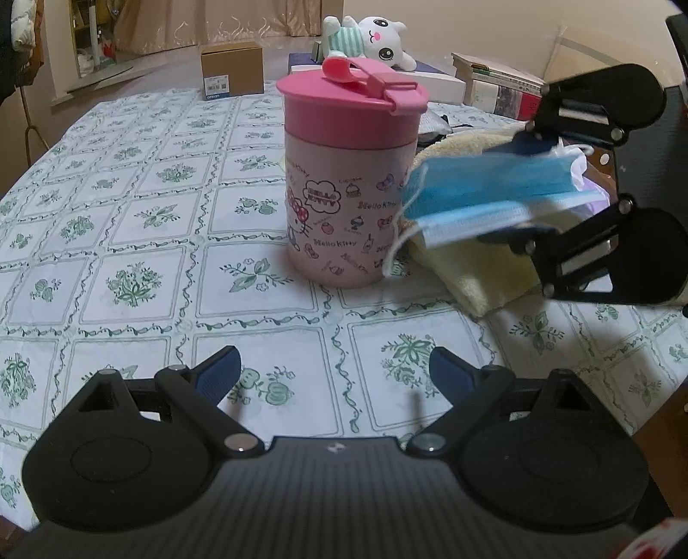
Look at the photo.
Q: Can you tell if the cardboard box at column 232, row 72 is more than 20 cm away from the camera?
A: Yes.
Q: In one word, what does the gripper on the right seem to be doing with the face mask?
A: Holding
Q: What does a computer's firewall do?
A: Filters network traffic
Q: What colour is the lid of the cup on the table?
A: Pink
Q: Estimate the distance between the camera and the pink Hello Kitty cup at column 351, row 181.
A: 17.0 cm.
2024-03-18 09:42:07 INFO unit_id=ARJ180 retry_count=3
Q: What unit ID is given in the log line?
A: ARJ180
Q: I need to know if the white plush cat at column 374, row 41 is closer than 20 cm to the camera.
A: No.
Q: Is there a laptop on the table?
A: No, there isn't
